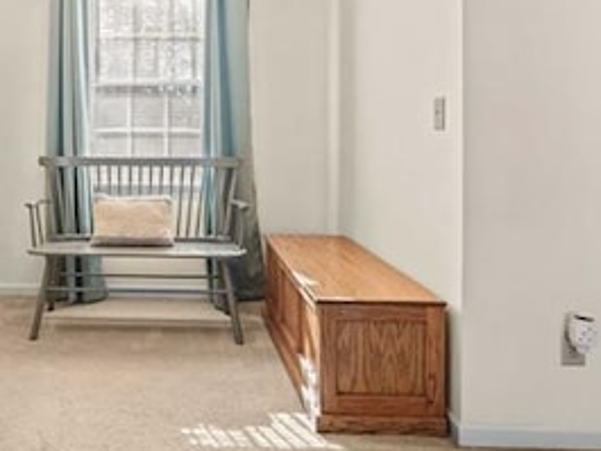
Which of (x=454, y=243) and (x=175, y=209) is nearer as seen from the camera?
(x=454, y=243)

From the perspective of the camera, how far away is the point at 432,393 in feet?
9.43

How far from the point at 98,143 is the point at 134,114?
321 mm

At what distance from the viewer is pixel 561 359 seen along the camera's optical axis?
2.84 meters

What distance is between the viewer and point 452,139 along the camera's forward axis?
278 cm

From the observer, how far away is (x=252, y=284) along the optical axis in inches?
181

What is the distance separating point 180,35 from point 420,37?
2.01 metres

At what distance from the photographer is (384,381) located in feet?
9.38

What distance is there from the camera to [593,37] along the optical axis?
271 centimetres

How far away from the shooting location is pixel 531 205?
2748 millimetres

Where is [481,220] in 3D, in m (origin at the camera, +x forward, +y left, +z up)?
(2.73, -0.63, 0.03)

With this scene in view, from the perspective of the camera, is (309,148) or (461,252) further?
(309,148)

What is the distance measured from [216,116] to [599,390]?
2.54 metres

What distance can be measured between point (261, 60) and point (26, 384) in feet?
8.41

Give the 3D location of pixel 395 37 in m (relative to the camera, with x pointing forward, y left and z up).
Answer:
(3.34, -0.43, 0.90)

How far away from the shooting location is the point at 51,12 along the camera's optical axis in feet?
13.6

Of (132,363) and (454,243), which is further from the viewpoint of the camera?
(132,363)

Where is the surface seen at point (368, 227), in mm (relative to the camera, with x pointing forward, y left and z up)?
(3961, -338, 5)

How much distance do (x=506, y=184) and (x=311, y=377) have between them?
1.06 meters

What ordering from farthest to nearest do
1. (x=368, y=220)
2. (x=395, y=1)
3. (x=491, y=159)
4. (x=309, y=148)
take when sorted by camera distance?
(x=309, y=148) → (x=368, y=220) → (x=395, y=1) → (x=491, y=159)

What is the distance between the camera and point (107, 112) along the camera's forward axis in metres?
4.51

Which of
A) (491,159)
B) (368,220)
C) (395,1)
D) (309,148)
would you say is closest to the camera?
(491,159)

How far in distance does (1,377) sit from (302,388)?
4.43ft
